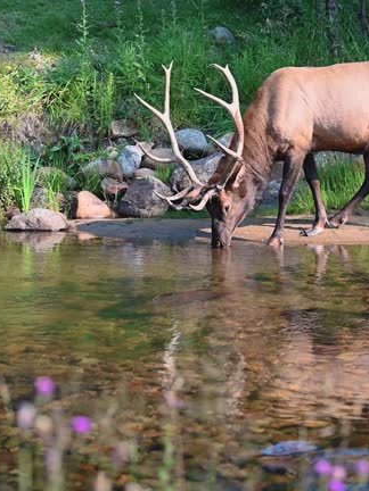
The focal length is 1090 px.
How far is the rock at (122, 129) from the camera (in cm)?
1339.1
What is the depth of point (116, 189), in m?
12.391
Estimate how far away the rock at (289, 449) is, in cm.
426.2
